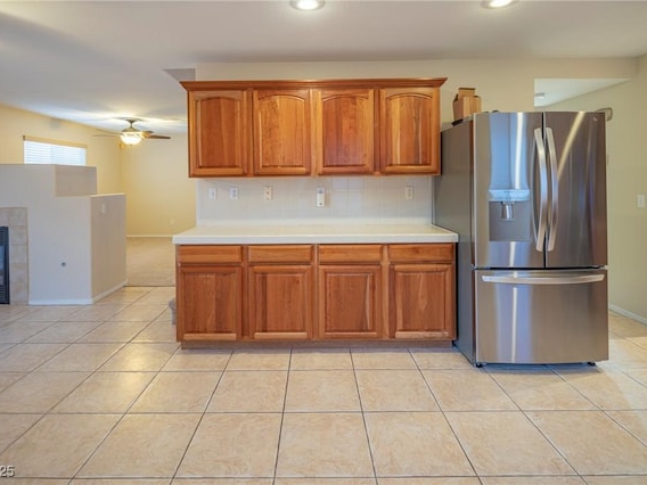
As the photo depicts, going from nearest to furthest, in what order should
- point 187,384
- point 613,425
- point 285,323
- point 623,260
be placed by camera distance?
point 613,425 → point 187,384 → point 285,323 → point 623,260

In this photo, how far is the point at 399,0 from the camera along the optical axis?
2979 mm

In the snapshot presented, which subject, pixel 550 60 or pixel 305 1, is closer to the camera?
pixel 305 1

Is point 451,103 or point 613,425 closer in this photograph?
point 613,425

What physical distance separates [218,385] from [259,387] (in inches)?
10.4

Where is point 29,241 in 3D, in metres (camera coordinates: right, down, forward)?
(-3.19, -0.01, 5.40)

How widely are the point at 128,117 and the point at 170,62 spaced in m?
3.95

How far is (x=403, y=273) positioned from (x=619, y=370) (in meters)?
1.54

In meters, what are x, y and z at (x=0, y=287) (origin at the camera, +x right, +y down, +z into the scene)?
(-3.50, 0.49, 5.39)

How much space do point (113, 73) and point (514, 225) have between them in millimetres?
3887

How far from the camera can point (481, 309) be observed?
339 cm

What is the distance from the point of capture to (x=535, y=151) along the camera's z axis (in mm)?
3260

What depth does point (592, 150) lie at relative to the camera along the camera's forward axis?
329cm

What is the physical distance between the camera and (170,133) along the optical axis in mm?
10576

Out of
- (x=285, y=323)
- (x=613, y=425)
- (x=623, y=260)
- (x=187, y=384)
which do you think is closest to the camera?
(x=613, y=425)

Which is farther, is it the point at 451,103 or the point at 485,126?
the point at 451,103

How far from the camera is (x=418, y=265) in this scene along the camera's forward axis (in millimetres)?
3720

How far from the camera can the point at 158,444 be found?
2.40 metres

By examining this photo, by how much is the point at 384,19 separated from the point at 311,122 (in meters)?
0.96

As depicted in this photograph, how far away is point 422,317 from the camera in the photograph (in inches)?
148

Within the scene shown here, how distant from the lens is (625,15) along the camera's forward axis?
330 centimetres

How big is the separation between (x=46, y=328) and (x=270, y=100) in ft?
9.30

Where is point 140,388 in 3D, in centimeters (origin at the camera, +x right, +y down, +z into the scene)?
(-113, 90, 309)
